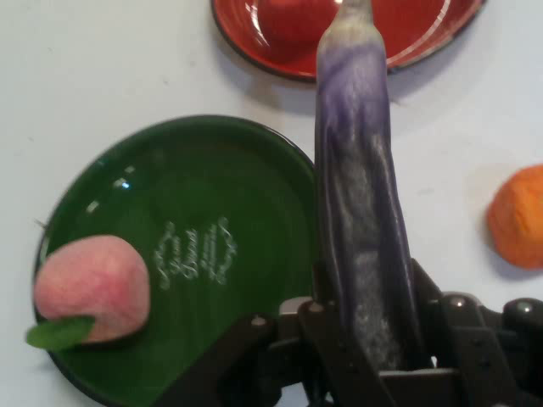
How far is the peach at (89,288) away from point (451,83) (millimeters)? 314 millimetres
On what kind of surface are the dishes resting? A plain white surface
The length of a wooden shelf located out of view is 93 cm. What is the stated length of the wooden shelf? 93 cm
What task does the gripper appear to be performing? It appears to be holding an eggplant and moving it above the dishes.
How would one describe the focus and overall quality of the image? The image is somewhat soft and grainy, with limited fine detail.
